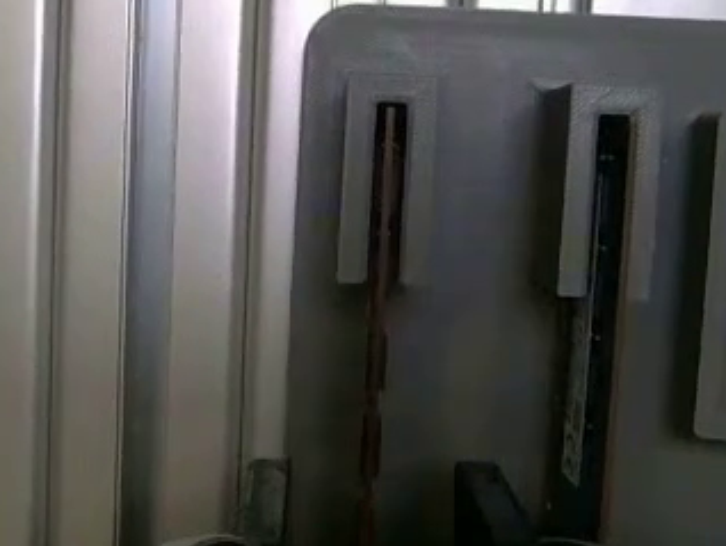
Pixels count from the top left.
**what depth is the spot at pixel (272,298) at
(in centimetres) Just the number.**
17.6

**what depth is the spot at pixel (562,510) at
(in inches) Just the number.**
6.7

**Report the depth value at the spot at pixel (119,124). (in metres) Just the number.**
0.173

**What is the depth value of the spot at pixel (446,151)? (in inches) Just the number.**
6.6

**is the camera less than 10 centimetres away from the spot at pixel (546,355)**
no

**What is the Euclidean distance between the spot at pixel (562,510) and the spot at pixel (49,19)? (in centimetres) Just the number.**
13.5

